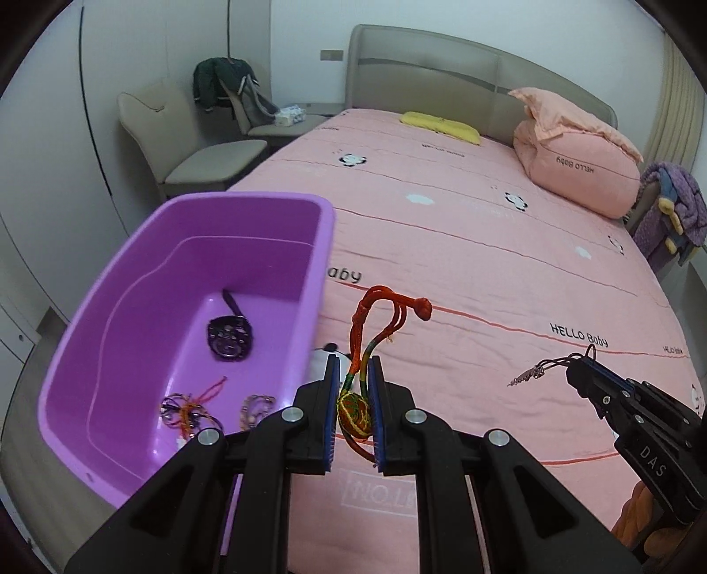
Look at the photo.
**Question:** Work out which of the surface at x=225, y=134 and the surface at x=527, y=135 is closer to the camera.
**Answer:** The surface at x=527, y=135.

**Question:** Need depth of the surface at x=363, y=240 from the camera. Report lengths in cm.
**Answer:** 55.4 cm.

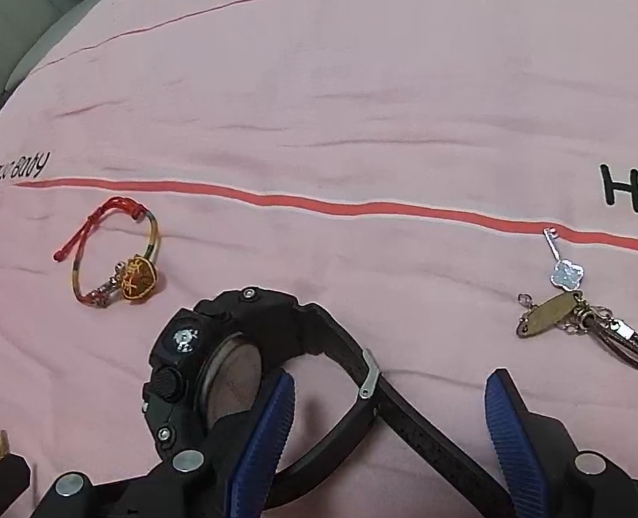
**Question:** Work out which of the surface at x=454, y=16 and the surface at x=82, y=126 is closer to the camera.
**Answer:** The surface at x=454, y=16.

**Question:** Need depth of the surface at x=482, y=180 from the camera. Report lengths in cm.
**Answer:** 15.8 cm.

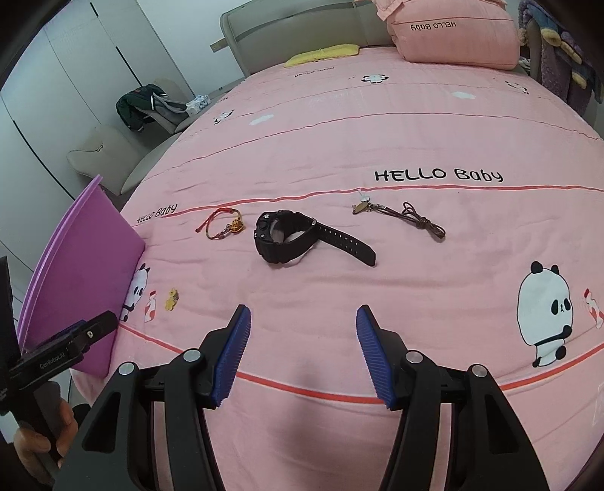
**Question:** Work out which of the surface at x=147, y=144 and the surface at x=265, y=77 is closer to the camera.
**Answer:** The surface at x=265, y=77.

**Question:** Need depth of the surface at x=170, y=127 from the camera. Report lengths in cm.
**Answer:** 124.7 cm.

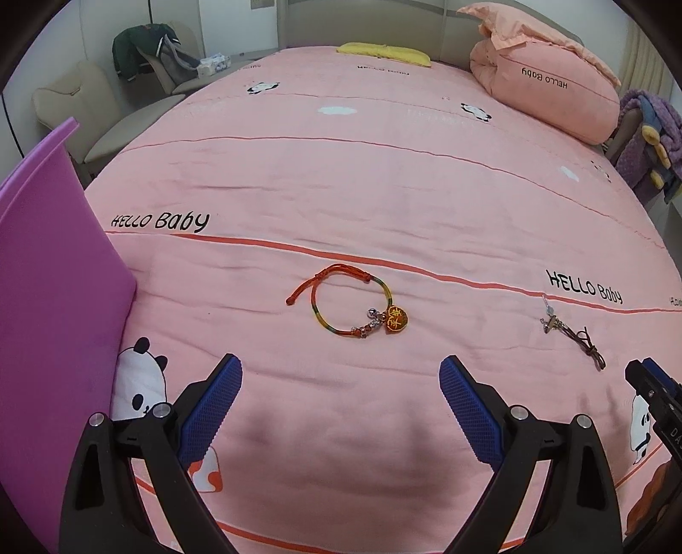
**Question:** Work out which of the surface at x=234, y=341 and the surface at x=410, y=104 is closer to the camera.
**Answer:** The surface at x=234, y=341.

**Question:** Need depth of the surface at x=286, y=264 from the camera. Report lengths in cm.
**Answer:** 23.0 cm.

